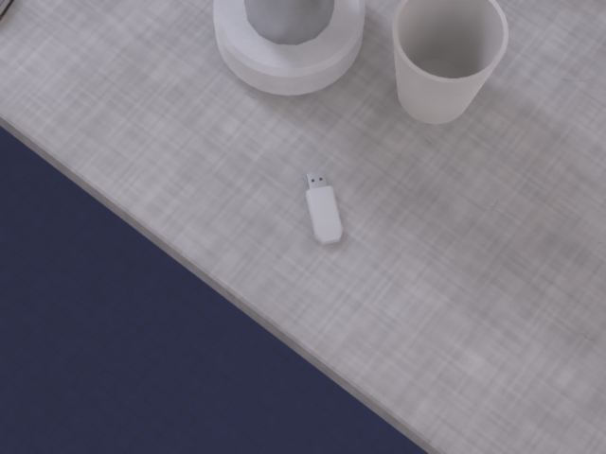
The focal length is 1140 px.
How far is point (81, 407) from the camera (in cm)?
159.4
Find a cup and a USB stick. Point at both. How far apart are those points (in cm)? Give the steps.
Cup: pixel (445, 53), depth ≈ 76.9 cm
USB stick: pixel (323, 208), depth ≈ 73.5 cm
Gap in the image plane ≈ 13.4 cm
Depth gap = 76.9 - 73.5 = 3.4 cm
Straight-line distance = √(gap in the image plane² + depth gap²) = √(13.4² + 3.4²) = 13.8 cm
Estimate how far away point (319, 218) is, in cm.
73.2
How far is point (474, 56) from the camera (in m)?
0.747
